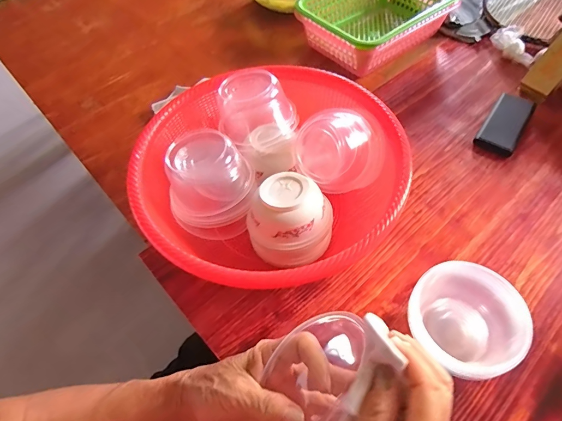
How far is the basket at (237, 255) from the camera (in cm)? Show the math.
Opposite edges: (127, 177), (411, 177)
Real size ≈ 38.9 cm
Apparent size = 411 − 127 = 284 px
Focal length ≈ 360 px
Depth = focal length × real size / apparent size = 360 × 38.9 / 284 = 49.3 cm
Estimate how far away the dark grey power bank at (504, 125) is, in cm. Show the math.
Opposite edges: (519, 96), (491, 152)
Real size ≈ 11.1 cm
Apparent size = √((519 − 491)² + (152 − 96)²) = 63 px
Depth = focal length × real size / apparent size = 360 × 11.1 / 63 = 63.4 cm
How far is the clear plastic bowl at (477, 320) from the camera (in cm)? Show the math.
Opposite edges: (407, 319), (532, 319)
Real size ≈ 13.9 cm
Apparent size = 532 − 407 = 125 px
Depth = focal length × real size / apparent size = 360 × 13.9 / 125 = 40.0 cm
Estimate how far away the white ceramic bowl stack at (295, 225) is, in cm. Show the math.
Opposite edges: (289, 171), (289, 268)
Real size ≈ 12.8 cm
Apparent size = 268 − 171 = 97 px
Depth = focal length × real size / apparent size = 360 × 12.8 / 97 = 47.5 cm
